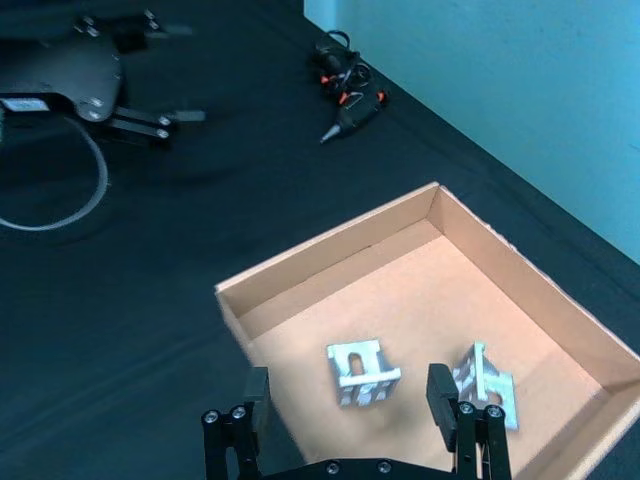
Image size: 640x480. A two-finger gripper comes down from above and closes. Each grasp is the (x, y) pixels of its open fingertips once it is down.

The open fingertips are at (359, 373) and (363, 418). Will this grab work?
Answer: Yes

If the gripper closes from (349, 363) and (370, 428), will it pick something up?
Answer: Yes

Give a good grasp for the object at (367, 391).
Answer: [[362, 371], [370, 419]]

